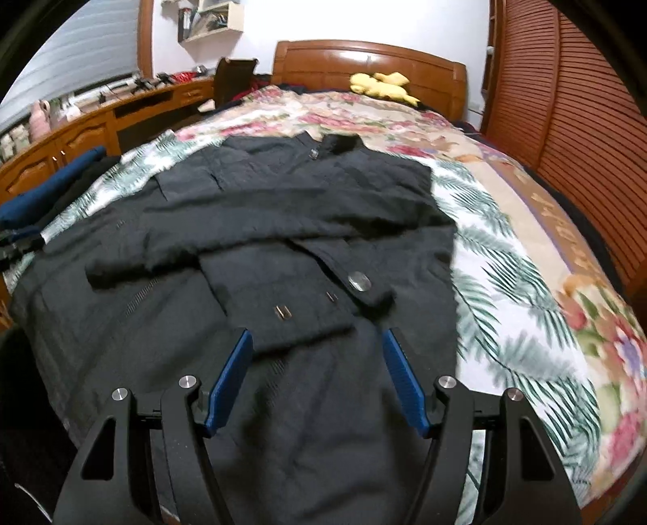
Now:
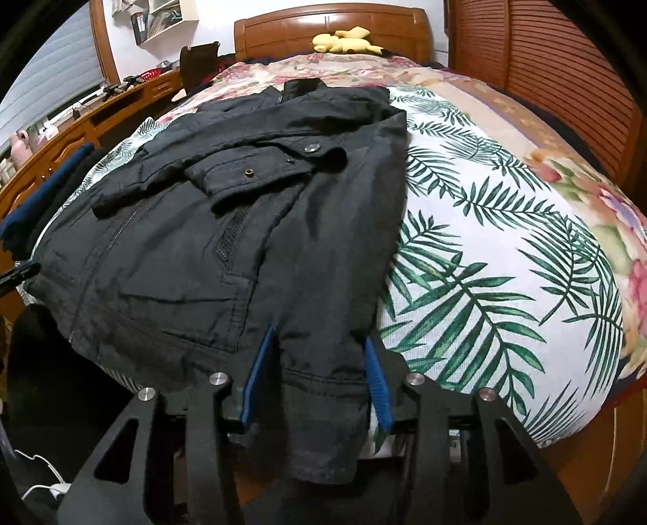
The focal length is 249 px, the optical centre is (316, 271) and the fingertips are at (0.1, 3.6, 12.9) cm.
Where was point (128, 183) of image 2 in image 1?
[131, 252]
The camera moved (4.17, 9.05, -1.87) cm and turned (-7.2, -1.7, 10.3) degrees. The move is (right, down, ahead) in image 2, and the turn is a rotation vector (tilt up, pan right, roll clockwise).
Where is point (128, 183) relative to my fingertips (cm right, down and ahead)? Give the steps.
Same point in image 1: (131, 252)
Lens distortion: too large to triangulate
Estimated depth ≈ 20.9 cm
Right of the camera ≈ -21.3 cm
Down from the camera ≈ -10.0 cm
Offset = (right, down, depth) - fingertips = (-21.3, -10.0, 20.9) - (0.1, 3.6, 12.9) = (-21.4, -13.6, 8.0) cm
Is that point where the fingertips would close? no
